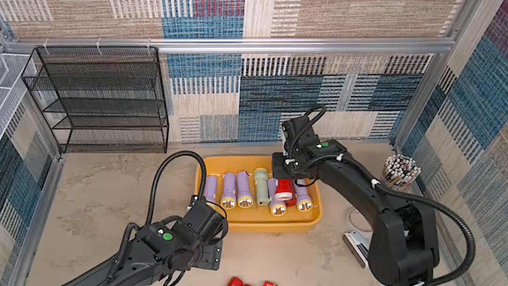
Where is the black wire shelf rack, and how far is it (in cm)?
(96, 99), 111.6 cm
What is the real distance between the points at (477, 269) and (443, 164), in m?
0.301
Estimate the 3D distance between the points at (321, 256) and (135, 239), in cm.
59.0
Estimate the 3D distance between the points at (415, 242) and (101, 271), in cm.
48.8
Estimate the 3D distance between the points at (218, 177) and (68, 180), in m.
0.478
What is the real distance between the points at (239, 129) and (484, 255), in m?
0.768
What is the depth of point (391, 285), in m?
0.571
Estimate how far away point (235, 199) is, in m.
1.035
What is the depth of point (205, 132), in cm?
123.3
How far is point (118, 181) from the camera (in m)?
1.139
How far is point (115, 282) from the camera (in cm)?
49.3
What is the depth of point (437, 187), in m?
1.061
